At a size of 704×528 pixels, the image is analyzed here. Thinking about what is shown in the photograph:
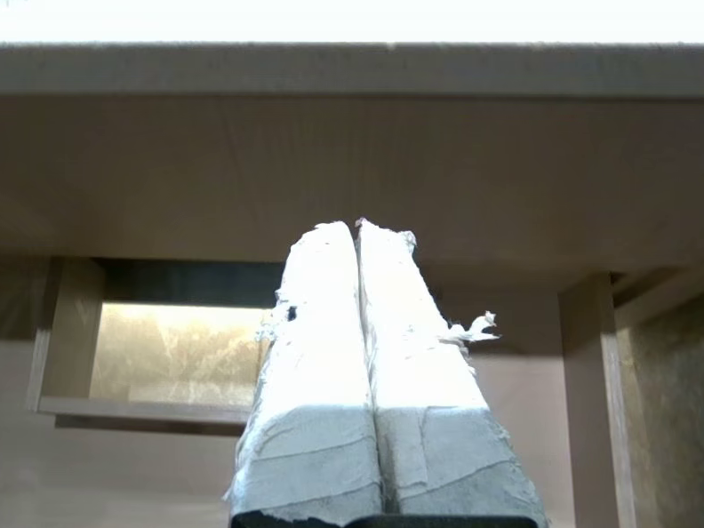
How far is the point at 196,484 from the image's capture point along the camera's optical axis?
0.736m

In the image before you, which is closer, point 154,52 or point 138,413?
point 154,52

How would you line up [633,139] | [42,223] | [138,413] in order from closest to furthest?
[633,139] → [42,223] → [138,413]

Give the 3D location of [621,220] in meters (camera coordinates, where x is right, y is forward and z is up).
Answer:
(0.220, 0.496, 0.035)

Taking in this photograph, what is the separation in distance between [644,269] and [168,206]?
1.750ft

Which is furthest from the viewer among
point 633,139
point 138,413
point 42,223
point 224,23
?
point 138,413

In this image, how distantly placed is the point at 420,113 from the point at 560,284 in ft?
1.695

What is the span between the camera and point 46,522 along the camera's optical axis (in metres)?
0.713

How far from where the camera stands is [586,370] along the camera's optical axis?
2.425ft

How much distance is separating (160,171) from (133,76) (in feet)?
0.427

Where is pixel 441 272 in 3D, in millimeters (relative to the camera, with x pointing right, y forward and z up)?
(109, 737, -12)

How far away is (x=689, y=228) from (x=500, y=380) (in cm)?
34.8

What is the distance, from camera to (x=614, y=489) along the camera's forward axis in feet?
2.163

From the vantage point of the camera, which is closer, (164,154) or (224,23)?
(224,23)

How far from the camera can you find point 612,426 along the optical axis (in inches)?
26.64

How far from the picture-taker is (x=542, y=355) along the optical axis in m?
0.803

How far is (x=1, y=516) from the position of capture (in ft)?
2.334

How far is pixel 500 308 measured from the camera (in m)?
0.820

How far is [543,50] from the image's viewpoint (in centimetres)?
27.8

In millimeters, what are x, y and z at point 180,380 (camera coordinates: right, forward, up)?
(-249, 811, -169)

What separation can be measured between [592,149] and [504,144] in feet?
0.190

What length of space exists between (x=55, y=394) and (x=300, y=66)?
591mm

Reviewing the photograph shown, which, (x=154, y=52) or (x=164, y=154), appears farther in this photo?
(x=164, y=154)
